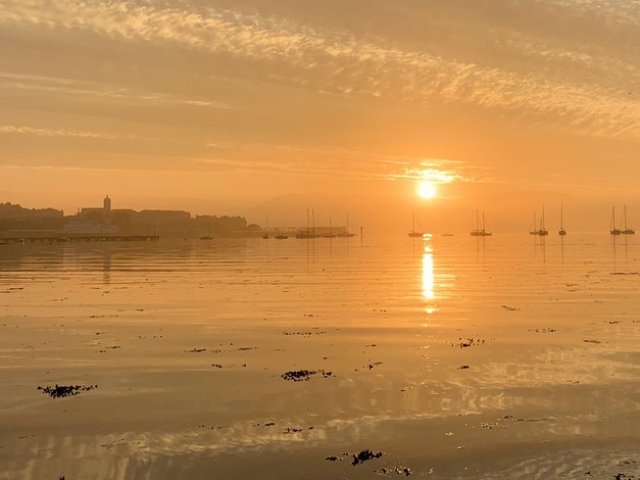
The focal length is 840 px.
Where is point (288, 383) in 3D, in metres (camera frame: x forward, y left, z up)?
(30.55, 1.05, -5.10)

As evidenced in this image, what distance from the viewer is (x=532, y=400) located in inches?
1054

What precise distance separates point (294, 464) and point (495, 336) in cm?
2452

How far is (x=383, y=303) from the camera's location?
65.2 metres

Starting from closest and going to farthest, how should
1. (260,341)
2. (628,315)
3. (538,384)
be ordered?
(538,384)
(260,341)
(628,315)

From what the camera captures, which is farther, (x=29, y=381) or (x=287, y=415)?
(x=29, y=381)

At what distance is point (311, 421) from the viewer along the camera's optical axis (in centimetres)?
2461

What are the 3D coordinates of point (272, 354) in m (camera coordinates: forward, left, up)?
(37.77, 2.02, -5.05)

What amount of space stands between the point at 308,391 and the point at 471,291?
51.7 metres

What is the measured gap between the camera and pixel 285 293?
76387mm

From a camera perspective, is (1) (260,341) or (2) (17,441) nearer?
(2) (17,441)

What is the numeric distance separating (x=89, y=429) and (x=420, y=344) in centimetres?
1963

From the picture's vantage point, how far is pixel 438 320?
169 feet

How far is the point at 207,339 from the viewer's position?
43.2 m

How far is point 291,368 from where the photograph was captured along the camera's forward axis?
34.2m

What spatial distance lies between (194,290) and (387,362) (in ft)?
148

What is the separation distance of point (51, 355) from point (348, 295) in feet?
128

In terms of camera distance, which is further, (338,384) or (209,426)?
(338,384)

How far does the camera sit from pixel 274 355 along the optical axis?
37.5m

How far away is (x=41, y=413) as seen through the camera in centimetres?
2645

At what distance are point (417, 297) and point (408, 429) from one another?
48112 mm

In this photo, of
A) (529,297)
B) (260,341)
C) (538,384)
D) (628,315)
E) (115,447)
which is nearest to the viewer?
(115,447)

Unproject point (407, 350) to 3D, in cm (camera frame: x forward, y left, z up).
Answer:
(3842, -406, -507)
